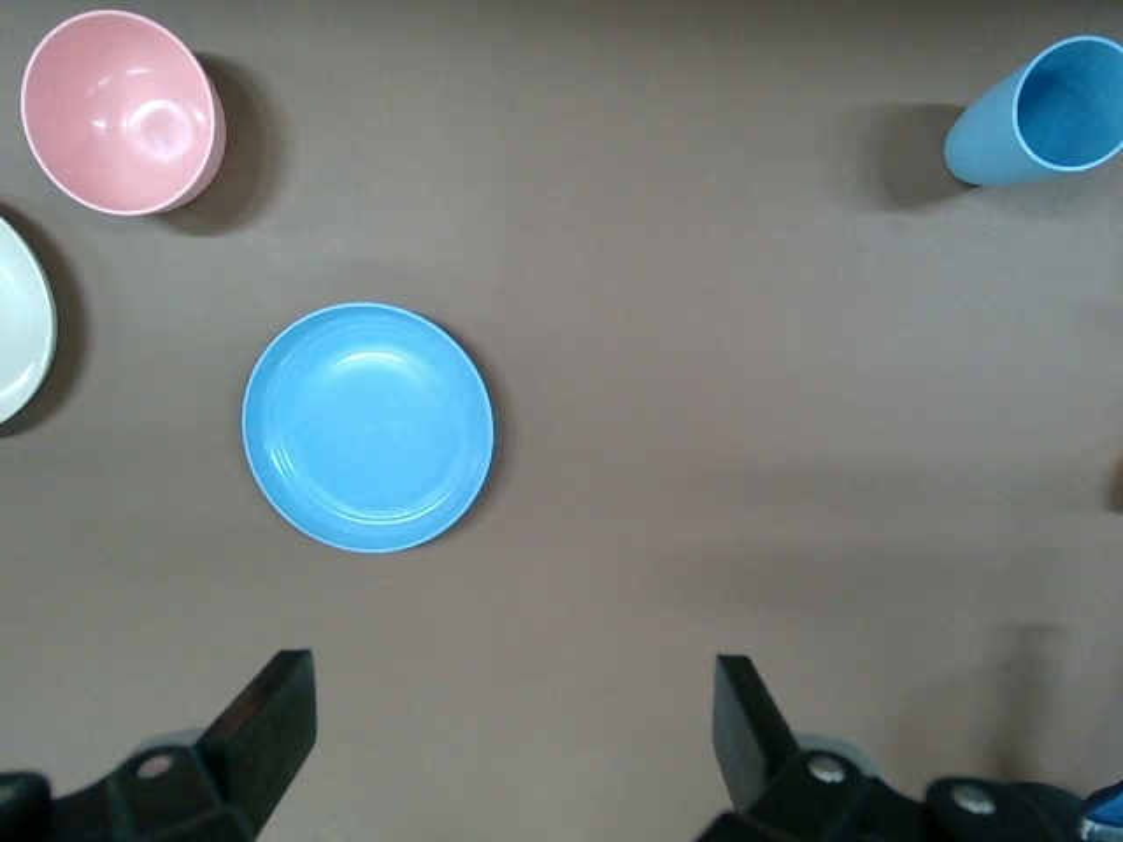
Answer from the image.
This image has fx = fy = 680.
> I'm curious, is the blue plate at (369, 428) wider than 47 cm? Answer yes or no.
No
> In this photo, would you say the small pink bowl at (123, 109) is down or up from the blue plate at (369, 428)?
up
> To reach the blue plate at (369, 428), which way would the small pink bowl at (123, 109) need to slide across the image, right or left?
right
